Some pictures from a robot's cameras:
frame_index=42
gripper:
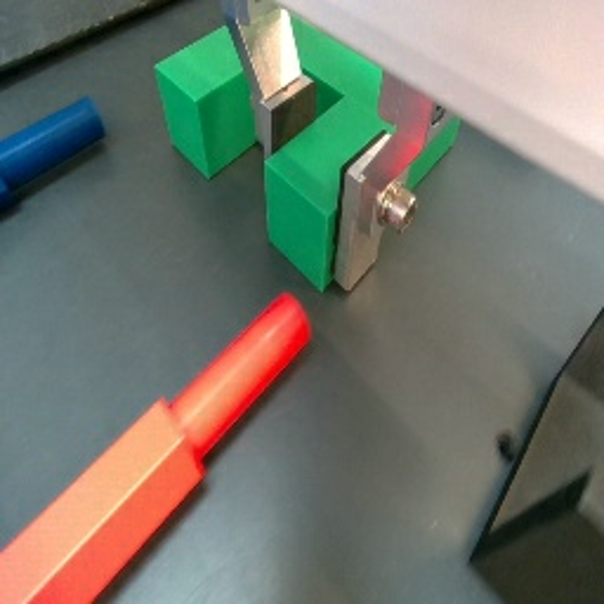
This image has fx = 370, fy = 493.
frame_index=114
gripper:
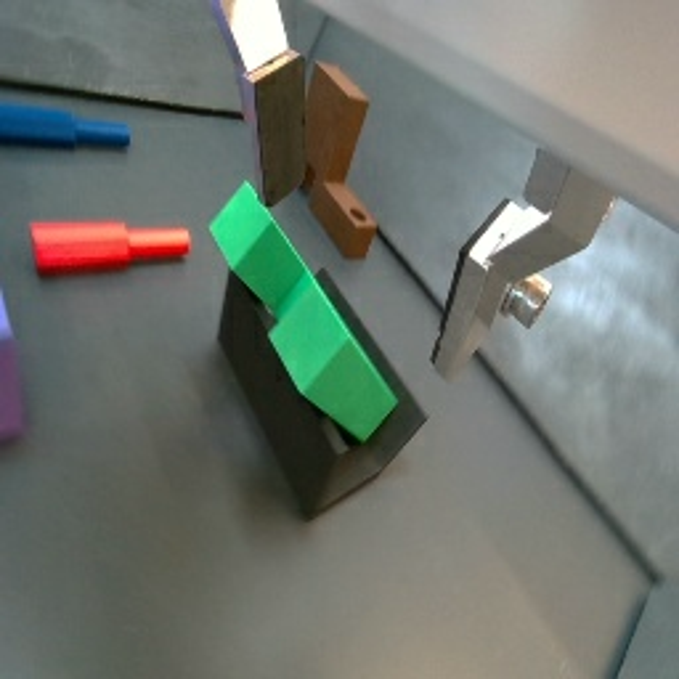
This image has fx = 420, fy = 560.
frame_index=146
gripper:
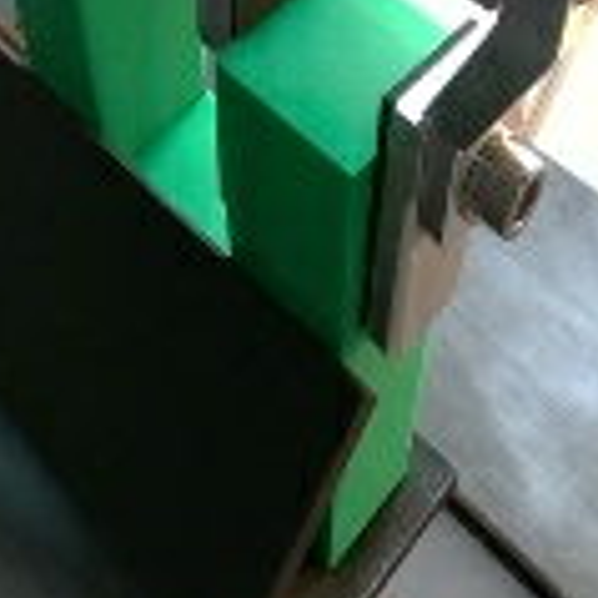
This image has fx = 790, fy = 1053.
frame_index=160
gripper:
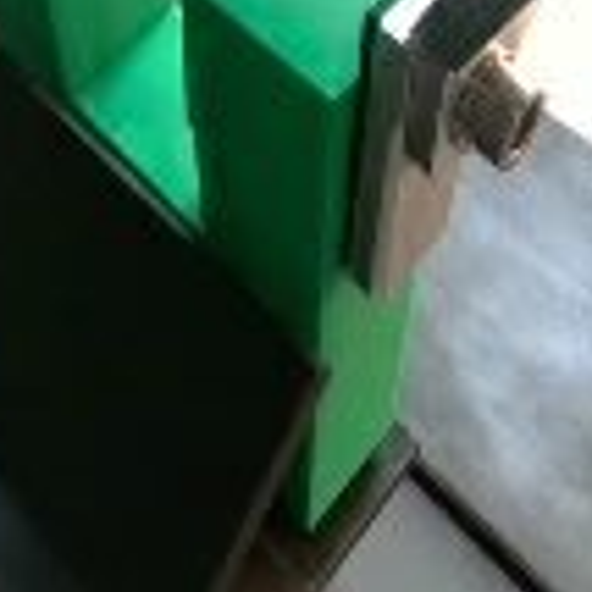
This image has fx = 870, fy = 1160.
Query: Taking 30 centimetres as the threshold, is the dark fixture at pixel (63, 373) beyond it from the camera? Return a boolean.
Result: false
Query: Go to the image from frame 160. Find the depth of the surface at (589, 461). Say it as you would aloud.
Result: thirty-seven centimetres
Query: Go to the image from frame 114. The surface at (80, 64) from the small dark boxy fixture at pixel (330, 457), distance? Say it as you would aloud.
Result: forty centimetres
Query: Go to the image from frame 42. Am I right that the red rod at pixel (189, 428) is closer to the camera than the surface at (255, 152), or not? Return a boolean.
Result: true
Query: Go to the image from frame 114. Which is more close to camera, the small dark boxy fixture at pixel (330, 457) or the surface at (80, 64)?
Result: the small dark boxy fixture at pixel (330, 457)
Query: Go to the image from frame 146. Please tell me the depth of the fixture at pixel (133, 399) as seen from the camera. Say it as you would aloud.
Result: fifteen centimetres
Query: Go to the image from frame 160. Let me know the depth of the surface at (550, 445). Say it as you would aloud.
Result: thirty-eight centimetres
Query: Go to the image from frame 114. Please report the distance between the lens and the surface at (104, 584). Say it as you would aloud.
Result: eighteen centimetres
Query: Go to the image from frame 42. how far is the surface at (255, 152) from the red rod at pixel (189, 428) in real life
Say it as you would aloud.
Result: twelve centimetres
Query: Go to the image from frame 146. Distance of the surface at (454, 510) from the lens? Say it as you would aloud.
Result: thirty-six centimetres
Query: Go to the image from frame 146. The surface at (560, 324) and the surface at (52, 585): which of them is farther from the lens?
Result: the surface at (560, 324)
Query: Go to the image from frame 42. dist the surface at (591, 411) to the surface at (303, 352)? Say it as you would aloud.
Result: nine centimetres
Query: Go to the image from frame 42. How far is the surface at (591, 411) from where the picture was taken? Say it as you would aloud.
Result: eleven centimetres
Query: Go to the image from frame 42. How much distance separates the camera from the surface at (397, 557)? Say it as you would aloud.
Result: ten centimetres
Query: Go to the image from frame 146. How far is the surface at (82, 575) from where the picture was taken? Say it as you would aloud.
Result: fourteen centimetres
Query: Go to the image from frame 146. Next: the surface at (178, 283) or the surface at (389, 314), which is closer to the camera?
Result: the surface at (389, 314)
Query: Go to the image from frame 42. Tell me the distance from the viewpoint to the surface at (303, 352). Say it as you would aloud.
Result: thirteen centimetres
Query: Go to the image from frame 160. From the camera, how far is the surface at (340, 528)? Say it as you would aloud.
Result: twenty centimetres
